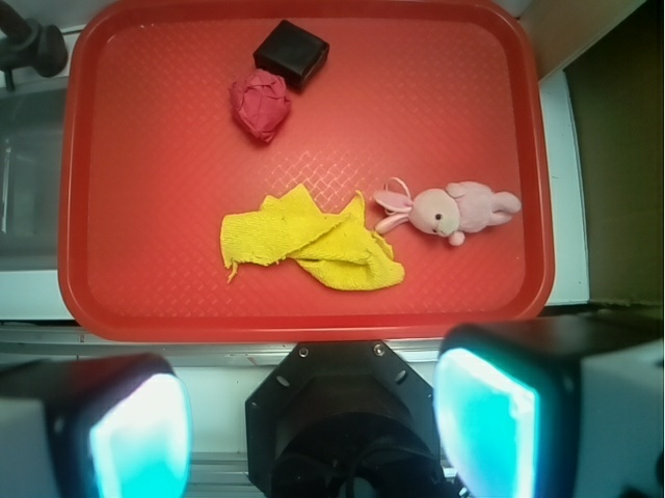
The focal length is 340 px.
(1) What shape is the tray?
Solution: A rectangle with rounded corners.
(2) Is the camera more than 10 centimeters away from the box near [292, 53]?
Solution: Yes.
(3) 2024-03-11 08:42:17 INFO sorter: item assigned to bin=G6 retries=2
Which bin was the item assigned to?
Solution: Bin G6.
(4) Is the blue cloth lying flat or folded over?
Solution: The cloth is yellow, and it's folded over.
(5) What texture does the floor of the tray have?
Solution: It has a fine raised crisscross texture.
